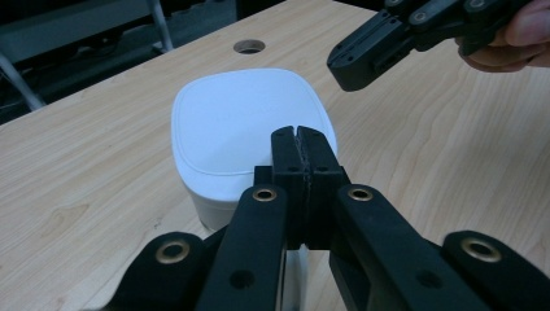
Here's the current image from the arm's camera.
Looking at the spot at x=445, y=26 and the spot at x=424, y=84, what sits nearer the lens is the spot at x=445, y=26.
The spot at x=244, y=126 is at a depth of 124 mm.
From where the picture was taken, the spot at x=452, y=149 is about 279 mm away.
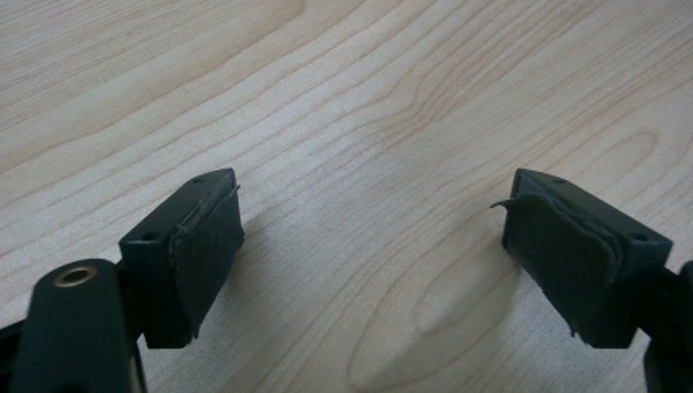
Looking at the spot at x=118, y=128 and the spot at x=376, y=336, what sits nearer the lens is the spot at x=376, y=336.
The spot at x=102, y=236 is at a depth of 103 mm.
From where the picture was taken, the spot at x=43, y=262 is about 99 mm away.
